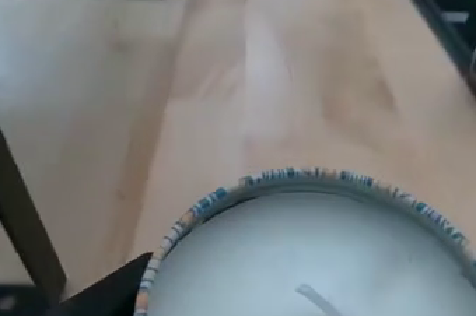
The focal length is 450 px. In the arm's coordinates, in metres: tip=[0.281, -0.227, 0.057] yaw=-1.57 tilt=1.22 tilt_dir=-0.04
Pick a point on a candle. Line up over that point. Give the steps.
Candle: pixel (324, 312)
Going straight down, the gripper lands at: (306, 269)
Gap right in the picture ≈ -0.002 m
Gap up in the picture ≈ -0.025 m
Picture right, in the arm's axes = (cos(yaw), sin(yaw)) = (cos(-1.57), sin(-1.57)) = (0.001, -1.000)
Picture up, in the arm's axes = (-sin(yaw), cos(yaw)) = (1.000, 0.001)
Move = gap right * picture right + gap up * picture up = -0.002 * (0.001, -1.000) + (-0.025) * (1.000, 0.001) = (-0.025, 0.002) m
Target = tip + move = (0.281, -0.227) + (-0.025, 0.002) = (0.256, -0.225) m
Distance to move = sqrt((-0.025)^2 + 0.002^2) = 0.025 m
Lined up before the move (within 0.02 m)? 0.025 >= 0.02, so no
